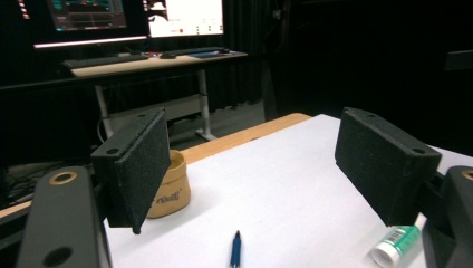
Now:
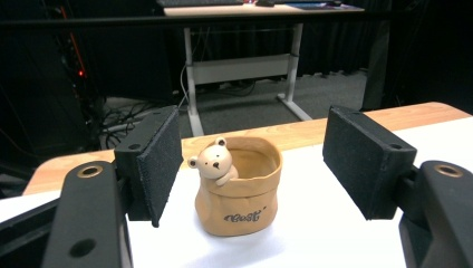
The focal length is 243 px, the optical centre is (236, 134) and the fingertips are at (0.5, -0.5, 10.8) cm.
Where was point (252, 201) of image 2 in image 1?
[172, 185]
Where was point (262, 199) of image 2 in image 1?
[178, 183]
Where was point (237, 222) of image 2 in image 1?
[165, 203]
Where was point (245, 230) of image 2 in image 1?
[172, 208]
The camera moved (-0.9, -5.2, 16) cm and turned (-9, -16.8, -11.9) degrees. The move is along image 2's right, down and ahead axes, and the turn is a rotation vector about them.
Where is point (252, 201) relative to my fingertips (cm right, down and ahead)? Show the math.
In image 1: (172, 185)
Lens distortion: small
Without the rotation = (172, 185) rotated by (9, 16.8, 11.9) degrees = (240, 139)
Disparity in y = 139 - 201 = -62 px
Pixels from centre = 139 - 134 = 5 px
Depth = (focal length * move down - pixels from centre * move ahead) / disparity = (243 * (-5.2) - 5 * 16) / (-62) = (-1263.6 - 80) / (-62) = -1343.6 / (-62) = 21.7 cm
Right of the camera = (x - centre x) * depth / focal length = (252 - 236) * 21.7 / 243 = 1.4 cm
Down from the camera = (y - centre y) * depth / focal length = (201 - 134) * 21.7 / 243 = 6.0 cm
Offset = (right, down, depth) - fingertips = (1.4, 6.0, 21.7) - (0.5, -0.5, 10.8) = (0.9, 6.5, 10.9) cm
If I closed now, would that point be between the fingertips? no
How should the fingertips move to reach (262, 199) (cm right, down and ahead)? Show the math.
In image 1: (178, 183)
Lens distortion: small
Without the rotation = (178, 183) rotated by (9, 16.8, 11.9) degrees = (246, 138)
Disparity in y = 138 - 199 = -61 px
Pixels from centre = 138 - 134 = 4 px
Depth = (focal length * move down - pixels from centre * move ahead) / disparity = (243 * (-5.2) - 4 * 16) / (-61) = (-1263.6 - 64) / (-61) = -1327.6 / (-61) = 21.8 cm
Right of the camera = (x - centre x) * depth / focal length = (262 - 236) * 21.8 / 243 = 2.3 cm
Down from the camera = (y - centre y) * depth / focal length = (199 - 134) * 21.8 / 243 = 5.8 cm
Offset = (right, down, depth) - fingertips = (2.3, 5.8, 21.8) - (0.5, -0.5, 10.8) = (1.8, 6.3, 11.0) cm
If I closed now, would that point be between the fingertips? no
